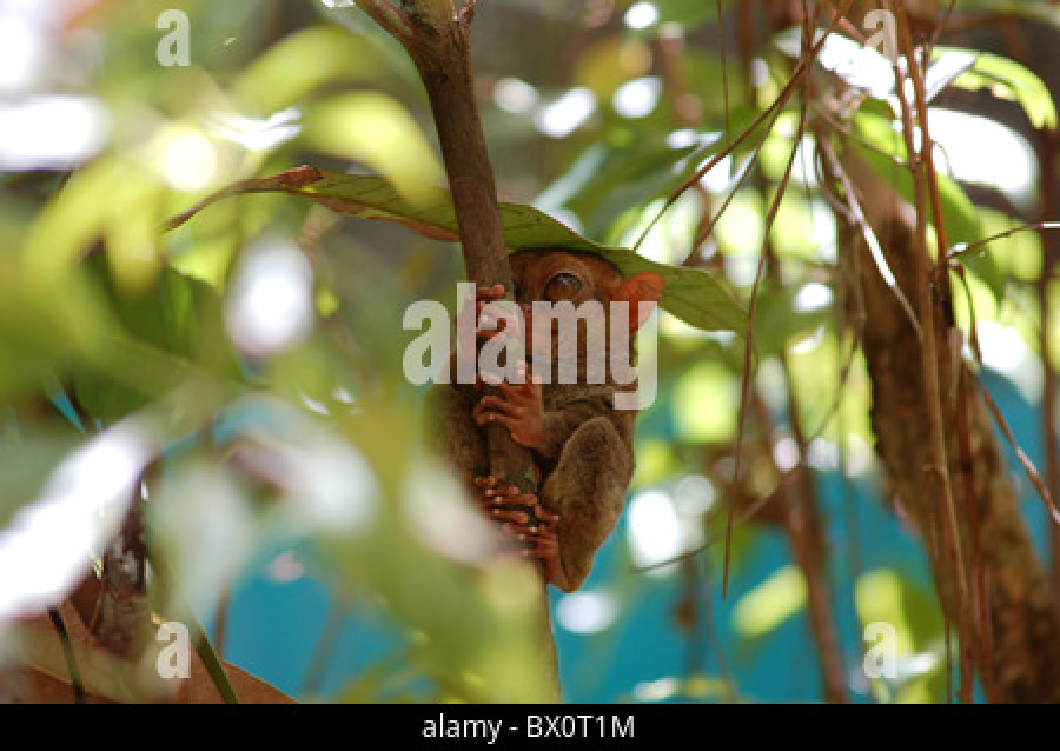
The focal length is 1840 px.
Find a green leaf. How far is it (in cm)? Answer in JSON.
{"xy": [519, 234], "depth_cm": 63.9}
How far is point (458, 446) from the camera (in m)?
0.69
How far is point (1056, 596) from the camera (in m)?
0.92
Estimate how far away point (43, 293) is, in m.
0.38
